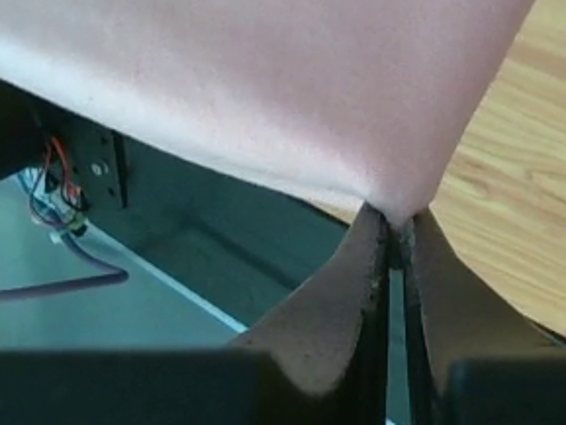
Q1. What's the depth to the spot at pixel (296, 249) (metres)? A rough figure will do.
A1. 0.43 metres

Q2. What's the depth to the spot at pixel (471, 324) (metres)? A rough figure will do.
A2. 0.08 metres

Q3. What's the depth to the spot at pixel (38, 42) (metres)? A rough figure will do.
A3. 0.21 metres

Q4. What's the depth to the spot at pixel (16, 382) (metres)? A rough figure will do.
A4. 0.04 metres

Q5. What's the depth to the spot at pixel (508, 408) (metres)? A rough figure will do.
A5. 0.03 metres

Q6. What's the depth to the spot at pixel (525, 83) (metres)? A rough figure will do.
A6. 0.28 metres

